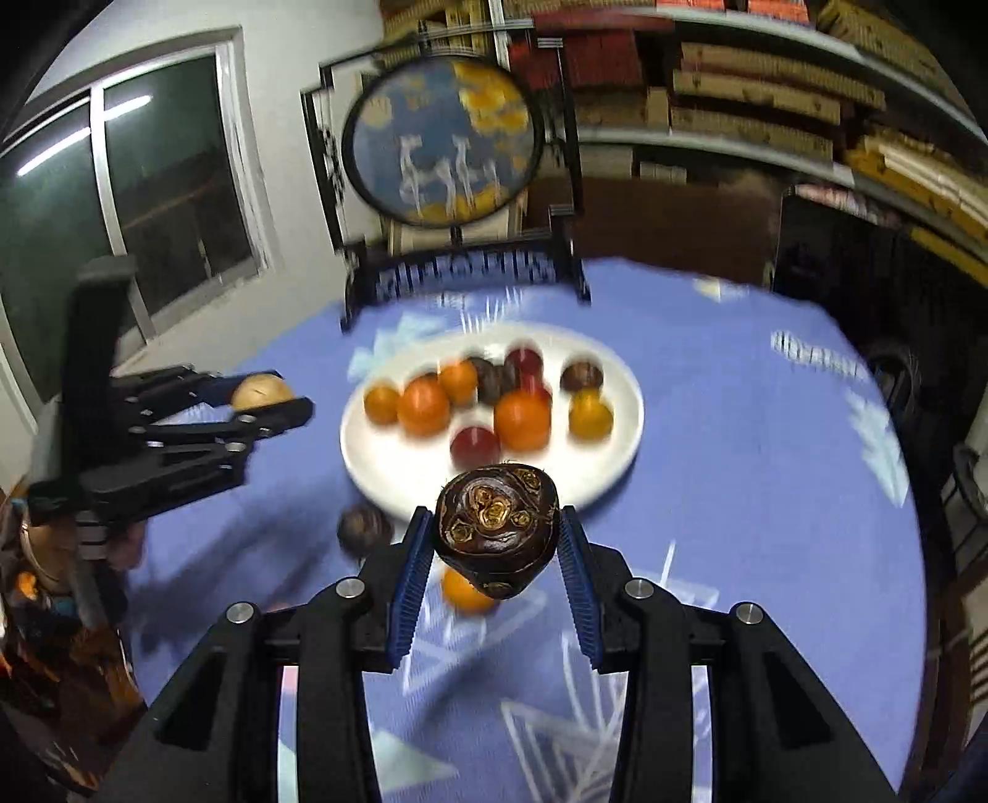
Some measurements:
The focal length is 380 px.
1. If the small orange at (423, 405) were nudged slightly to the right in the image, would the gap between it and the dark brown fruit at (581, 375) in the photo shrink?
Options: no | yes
yes
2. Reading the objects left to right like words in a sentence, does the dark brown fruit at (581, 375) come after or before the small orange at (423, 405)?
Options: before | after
after
